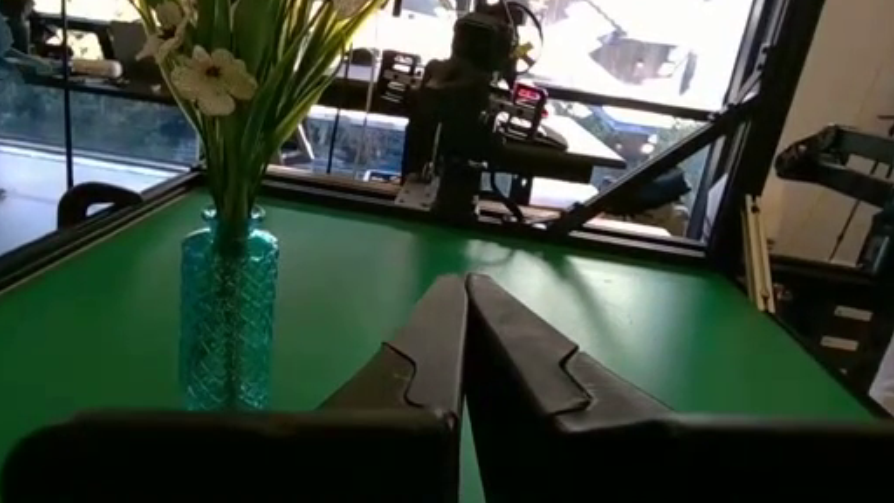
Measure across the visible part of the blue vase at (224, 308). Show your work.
Real size ≈ 5.3 cm
Edge pixels: (180, 307), (273, 310)
Size in pixels = √((273 − 180)² + (310 − 307)²) = 93 px
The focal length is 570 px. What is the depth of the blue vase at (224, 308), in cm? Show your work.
Depth = focal length × real size / size in pixels = 570 × 5.3 / 93 = 32.5 cm
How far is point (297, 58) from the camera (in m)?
0.285
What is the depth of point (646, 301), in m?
0.623
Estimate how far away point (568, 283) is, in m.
0.641
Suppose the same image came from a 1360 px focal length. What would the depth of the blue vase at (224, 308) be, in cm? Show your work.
Depth = focal length × real size / size in pixels = 1360 × 5.3 / 93 = 77.5 cm
